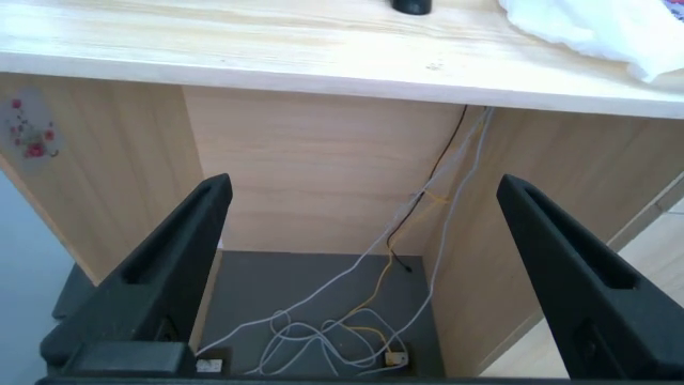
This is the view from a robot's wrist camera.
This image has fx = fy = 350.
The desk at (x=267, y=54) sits 31.9 centimetres from the camera.
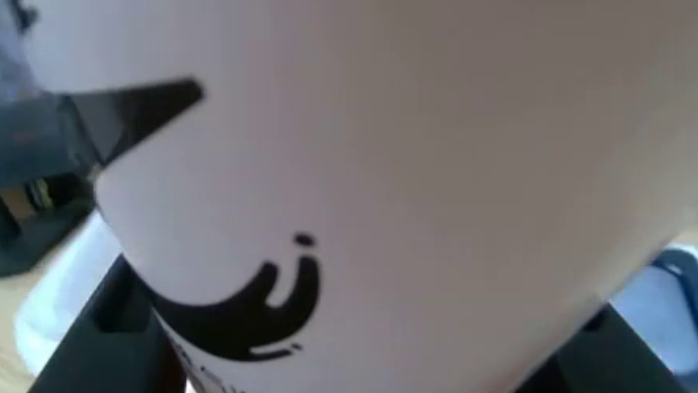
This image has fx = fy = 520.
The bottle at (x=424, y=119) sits 4.4 centimetres from the camera.
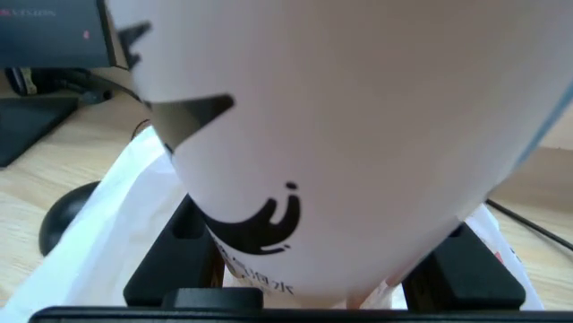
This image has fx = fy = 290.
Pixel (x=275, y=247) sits 6.2 centimetres from the camera.
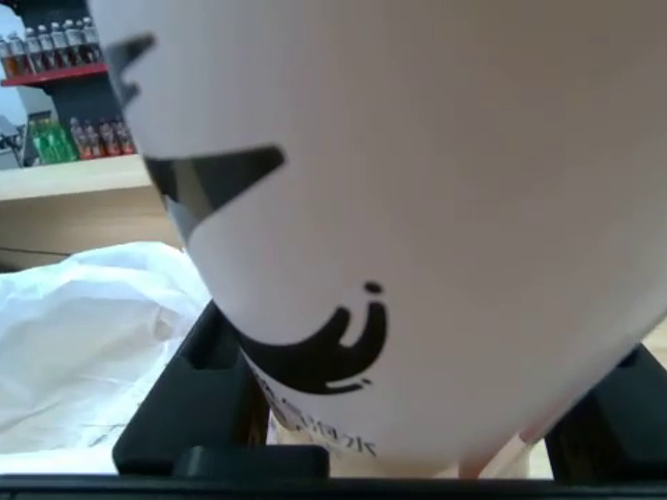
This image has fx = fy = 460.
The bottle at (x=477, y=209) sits 4.4 centimetres from the camera.
